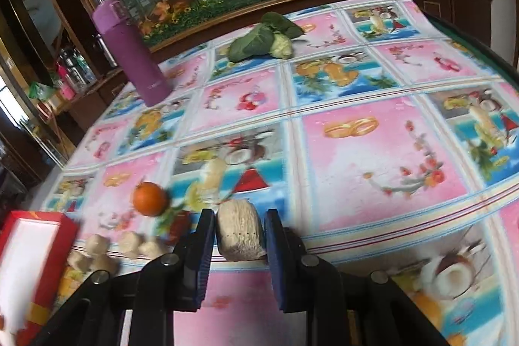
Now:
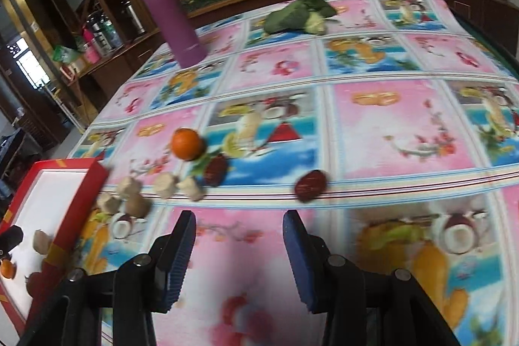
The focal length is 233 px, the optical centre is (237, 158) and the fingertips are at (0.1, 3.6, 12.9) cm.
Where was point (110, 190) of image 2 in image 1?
[81, 247]
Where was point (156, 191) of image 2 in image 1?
[122, 251]
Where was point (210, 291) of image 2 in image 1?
out of view
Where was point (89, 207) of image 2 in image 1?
[63, 264]
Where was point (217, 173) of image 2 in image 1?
[180, 232]
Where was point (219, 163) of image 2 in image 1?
[182, 221]
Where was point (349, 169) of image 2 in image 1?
[324, 219]
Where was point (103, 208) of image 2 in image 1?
[75, 267]
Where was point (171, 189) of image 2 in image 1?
[135, 252]
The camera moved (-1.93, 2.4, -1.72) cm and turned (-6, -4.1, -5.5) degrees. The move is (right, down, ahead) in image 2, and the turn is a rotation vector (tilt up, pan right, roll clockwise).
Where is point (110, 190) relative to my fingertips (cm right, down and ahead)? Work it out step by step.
In image 1: (81, 247)
Lens distortion: too large to triangulate
Depth by eye ≈ 25.9 cm
Right of the camera ≈ -15.9 cm
Down from the camera ≈ 4.0 cm
From the fingertips = (right, down, depth) - fingertips = (-15.9, 4.0, 25.9) - (0.1, 3.6, 12.9) = (-16.0, 0.4, 13.0) cm
Would the fingertips close on that exact spot? no
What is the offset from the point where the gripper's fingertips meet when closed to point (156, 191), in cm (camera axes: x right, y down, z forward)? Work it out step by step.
In image 1: (122, 251)
Lens distortion: too large to triangulate
Depth by eye ≈ 20.9 cm
Right of the camera ≈ -7.7 cm
Down from the camera ≈ 3.1 cm
From the fingertips = (right, down, depth) - fingertips = (-7.7, 3.1, 20.9) - (0.1, 3.6, 12.9) = (-7.8, -0.5, 8.0) cm
Would the fingertips close on that exact spot? no
